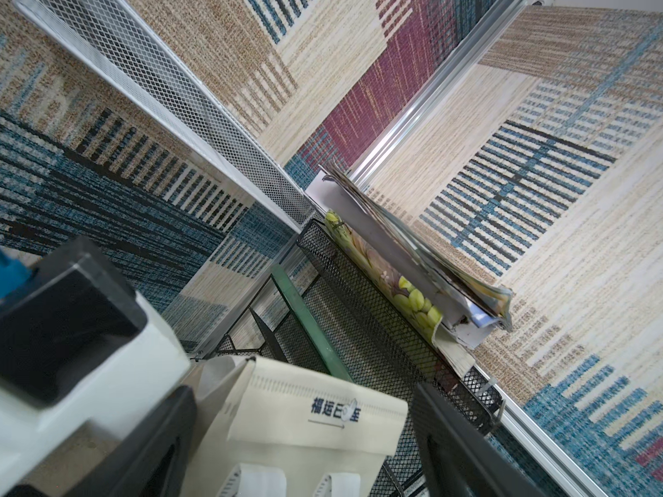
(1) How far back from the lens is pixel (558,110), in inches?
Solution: About 19.0 in.
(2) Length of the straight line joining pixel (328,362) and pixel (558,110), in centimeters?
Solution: My estimate is 51.2 cm.
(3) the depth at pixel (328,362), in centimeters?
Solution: That's 36.1 cm.
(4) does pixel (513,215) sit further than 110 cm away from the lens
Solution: No
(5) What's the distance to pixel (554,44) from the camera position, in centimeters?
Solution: 52.1 cm.
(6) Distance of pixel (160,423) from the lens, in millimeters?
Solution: Around 72 mm.
